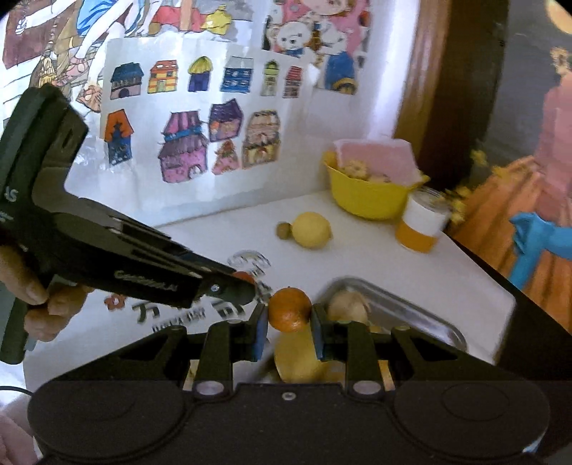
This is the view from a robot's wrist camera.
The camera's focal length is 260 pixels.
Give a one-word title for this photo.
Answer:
Gripper
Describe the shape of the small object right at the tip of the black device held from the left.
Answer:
It is round, like a small ball.
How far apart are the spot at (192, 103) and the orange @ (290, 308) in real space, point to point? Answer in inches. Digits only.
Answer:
12.7
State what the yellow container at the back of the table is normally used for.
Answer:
Holding or storing things
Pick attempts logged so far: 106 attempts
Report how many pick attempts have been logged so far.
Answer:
106 attempts
